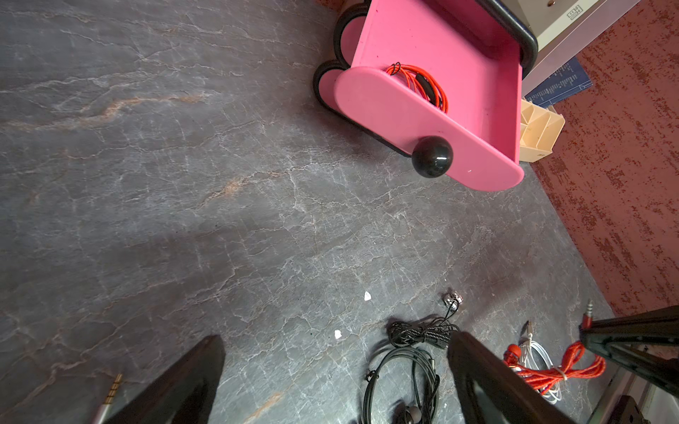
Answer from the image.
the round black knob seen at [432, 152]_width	3.0 cm
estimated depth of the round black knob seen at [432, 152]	17.8 cm
